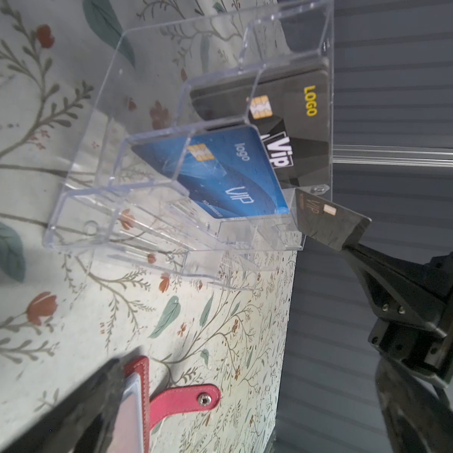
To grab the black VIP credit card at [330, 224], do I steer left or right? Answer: right
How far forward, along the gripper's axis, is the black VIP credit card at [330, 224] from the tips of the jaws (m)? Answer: around 0.123 m
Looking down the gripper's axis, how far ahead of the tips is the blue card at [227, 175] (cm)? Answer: around 5.7 cm
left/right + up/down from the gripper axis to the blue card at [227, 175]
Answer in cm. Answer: left: 1.0 cm, up: 5.3 cm
